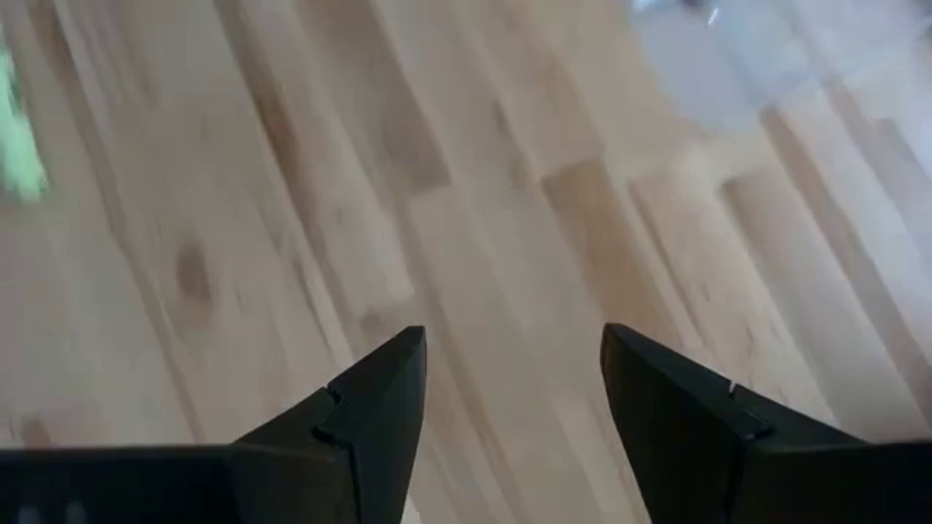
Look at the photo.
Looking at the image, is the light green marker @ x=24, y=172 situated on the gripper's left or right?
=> Left.
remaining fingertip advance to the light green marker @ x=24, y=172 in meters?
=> 0.160 meters.
